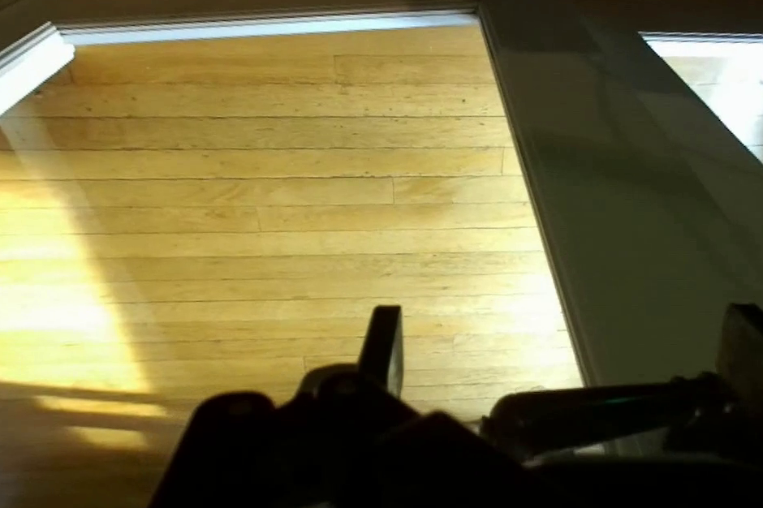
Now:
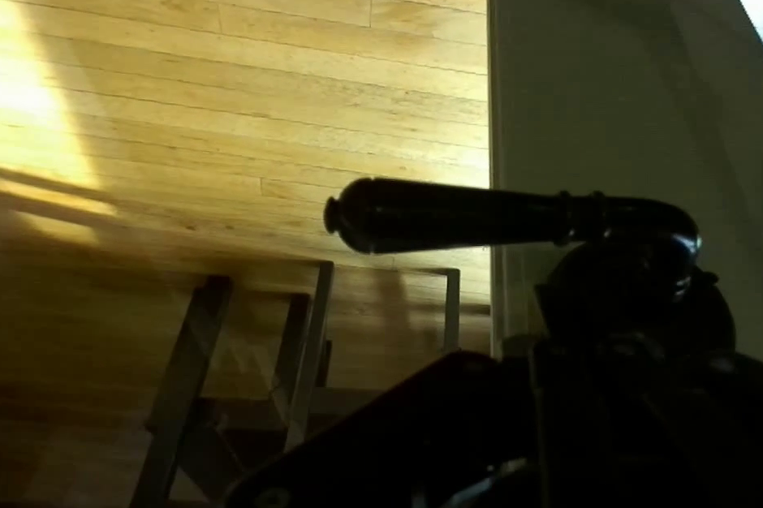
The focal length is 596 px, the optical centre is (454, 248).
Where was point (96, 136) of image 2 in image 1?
[146, 342]
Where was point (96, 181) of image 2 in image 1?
[146, 385]
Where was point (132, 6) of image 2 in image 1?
[179, 221]
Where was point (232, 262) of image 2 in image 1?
hidden
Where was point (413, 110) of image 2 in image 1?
[442, 270]
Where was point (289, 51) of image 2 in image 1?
[322, 236]
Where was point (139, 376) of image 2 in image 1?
out of view
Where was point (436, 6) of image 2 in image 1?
[452, 177]
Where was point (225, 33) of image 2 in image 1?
[263, 230]
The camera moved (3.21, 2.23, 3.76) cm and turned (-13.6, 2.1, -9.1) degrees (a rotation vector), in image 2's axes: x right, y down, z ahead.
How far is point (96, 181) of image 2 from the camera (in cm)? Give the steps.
In image 1: (146, 385)
Lens distortion: small
Corrected for the turn = (146, 385) rotated by (13.6, -2.1, 9.1) degrees = (116, 191)
Disparity in x = 116 - 96 = 20 px
Pixels from centre = 116 - 454 = -338 px
Depth = (focal length * move right - pixels from centre * move ahead) / disparity = (596 * 3.21 - (-338) * 3.76) / 20 = (1913.16 - (-1270.88)) / 20 = 3184.04 / 20 = 159.2 cm
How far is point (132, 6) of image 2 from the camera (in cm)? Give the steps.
In image 1: (179, 221)
Lens distortion: small
Corrected for the turn = (179, 221) rotated by (13.6, -2.1, 9.1) degrees = (157, 25)
Disparity in x = 157 - 132 = 25 px
Pixels from centre = 157 - 454 = -297 px
Depth = (focal length * move right - pixels from centre * move ahead) / disparity = (596 * 3.21 - (-297) * 3.76) / 25 = (1913.16 - (-1116.72)) / 25 = 3029.88 / 25 = 121.2 cm
